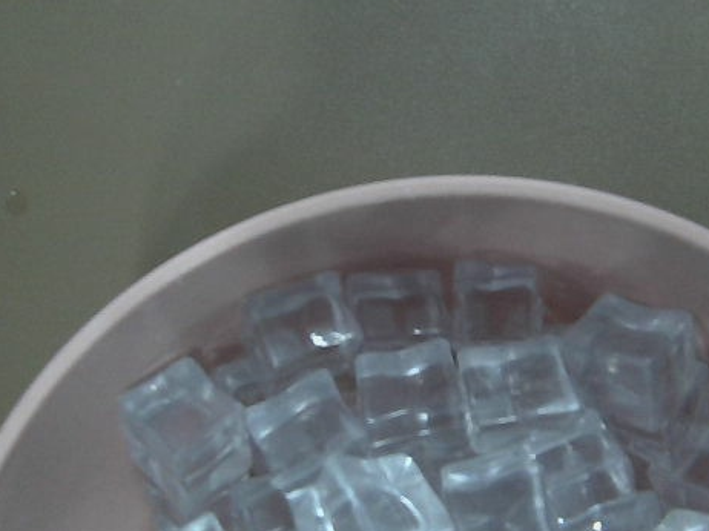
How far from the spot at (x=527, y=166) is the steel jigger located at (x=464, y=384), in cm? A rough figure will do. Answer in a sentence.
I can't find the steel jigger in this picture.
